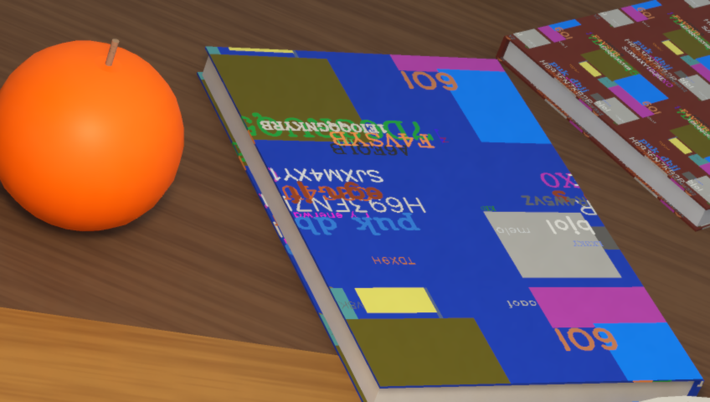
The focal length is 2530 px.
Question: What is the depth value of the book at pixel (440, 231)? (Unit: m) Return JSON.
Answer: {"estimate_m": 0.953}

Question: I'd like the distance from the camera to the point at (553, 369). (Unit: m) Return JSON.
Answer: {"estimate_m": 0.907}

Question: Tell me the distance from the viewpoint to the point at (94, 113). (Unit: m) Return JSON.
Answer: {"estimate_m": 0.870}

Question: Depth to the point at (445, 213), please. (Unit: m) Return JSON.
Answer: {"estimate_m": 0.964}

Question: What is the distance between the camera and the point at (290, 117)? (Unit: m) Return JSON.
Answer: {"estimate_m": 0.983}

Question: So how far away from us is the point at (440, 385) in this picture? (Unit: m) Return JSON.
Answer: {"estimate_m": 0.880}

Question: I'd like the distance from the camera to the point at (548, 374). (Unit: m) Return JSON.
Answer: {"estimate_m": 0.903}

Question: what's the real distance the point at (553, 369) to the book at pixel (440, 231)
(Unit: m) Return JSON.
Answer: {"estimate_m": 0.078}

